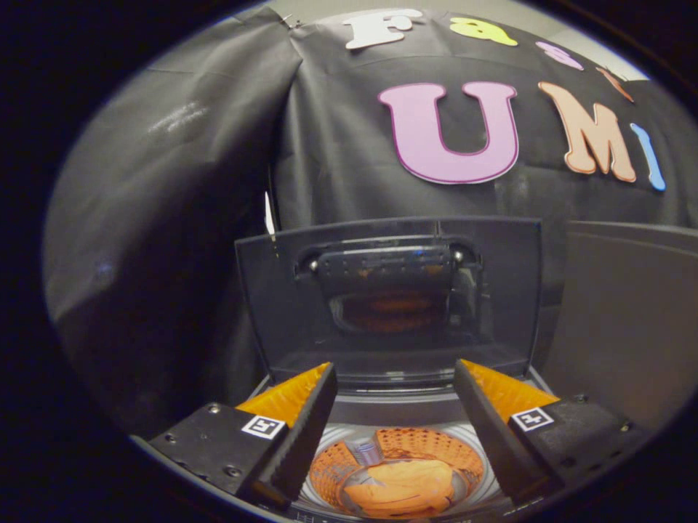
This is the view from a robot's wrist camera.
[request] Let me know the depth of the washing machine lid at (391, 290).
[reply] I'd say 24.3 cm.
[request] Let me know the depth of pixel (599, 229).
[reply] I'd say 13.1 cm.
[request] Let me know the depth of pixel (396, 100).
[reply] I'd say 41.3 cm.
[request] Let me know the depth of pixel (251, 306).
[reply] I'd say 29.5 cm.
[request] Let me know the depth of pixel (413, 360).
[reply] I'd say 26.6 cm.
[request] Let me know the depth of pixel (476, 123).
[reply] I'd say 36.7 cm.
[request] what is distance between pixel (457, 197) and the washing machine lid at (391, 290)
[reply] About 31.9 cm apart.
